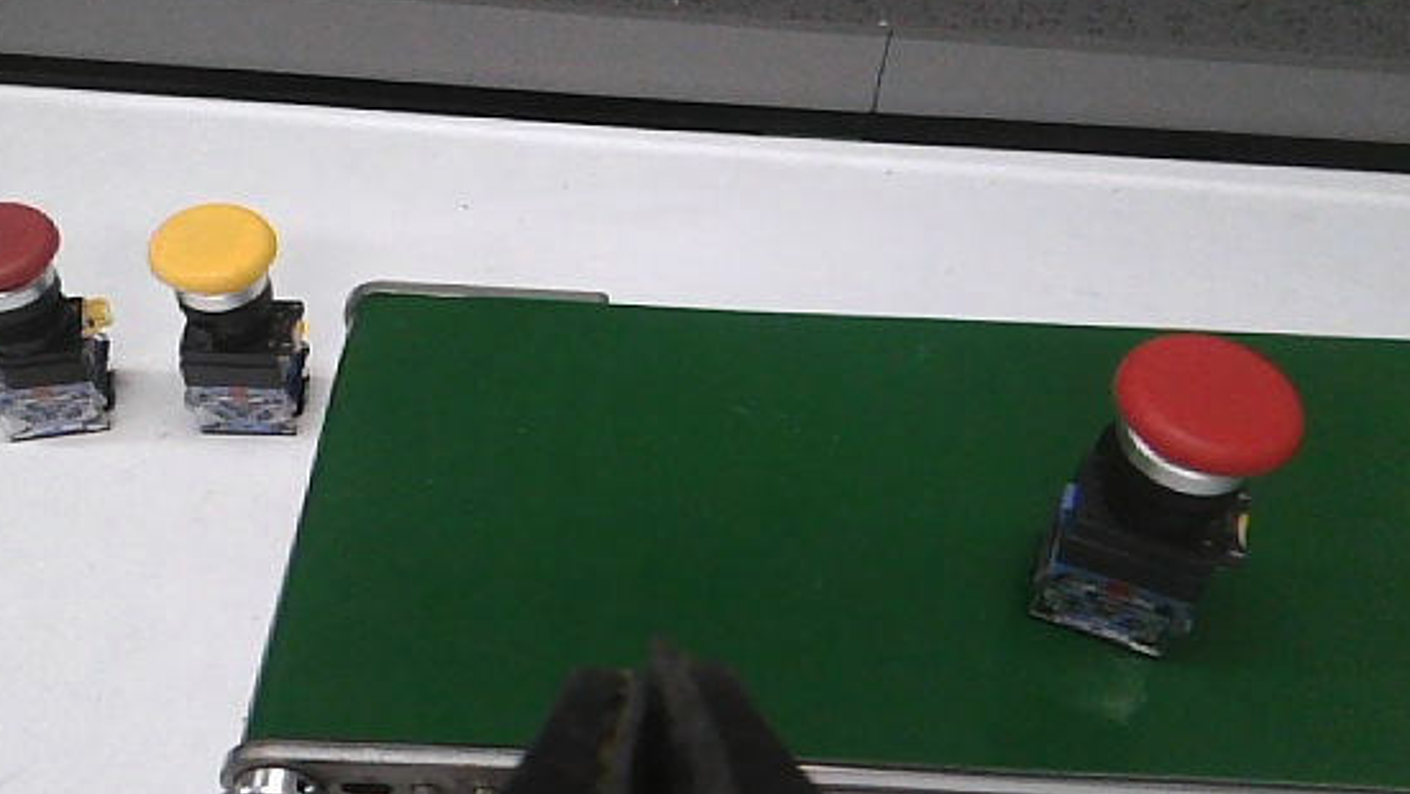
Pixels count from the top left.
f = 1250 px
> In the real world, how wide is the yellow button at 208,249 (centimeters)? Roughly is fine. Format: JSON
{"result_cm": 4}
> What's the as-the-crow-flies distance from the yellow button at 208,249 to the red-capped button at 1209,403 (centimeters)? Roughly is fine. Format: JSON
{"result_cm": 28}
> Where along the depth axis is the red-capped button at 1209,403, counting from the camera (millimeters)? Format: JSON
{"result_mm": 273}
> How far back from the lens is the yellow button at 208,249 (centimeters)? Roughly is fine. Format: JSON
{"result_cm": 38}
